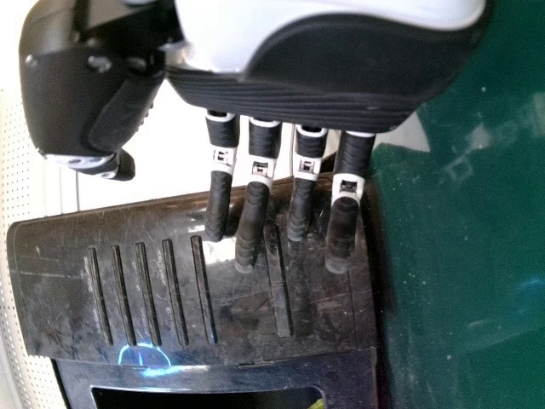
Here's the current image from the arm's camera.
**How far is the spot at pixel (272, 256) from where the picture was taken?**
16.0 centimeters

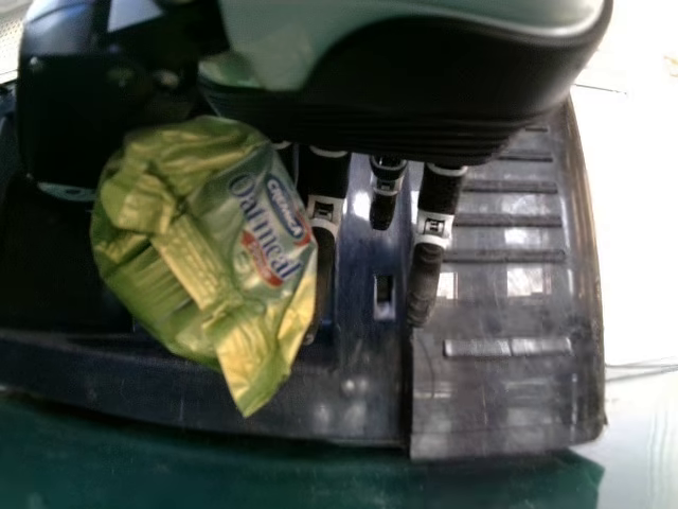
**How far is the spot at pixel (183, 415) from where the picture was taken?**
18.9 centimeters

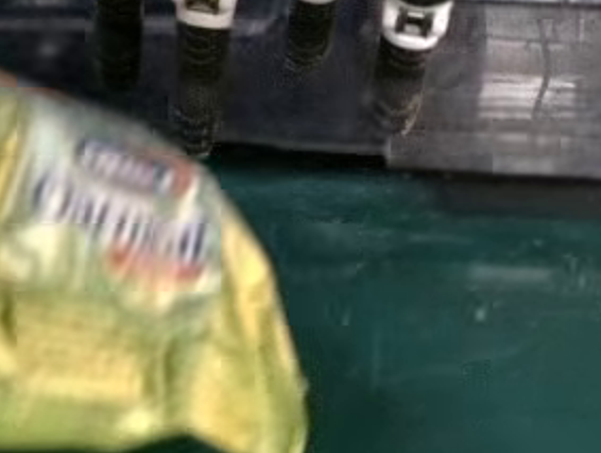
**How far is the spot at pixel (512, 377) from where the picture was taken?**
12.4 centimeters

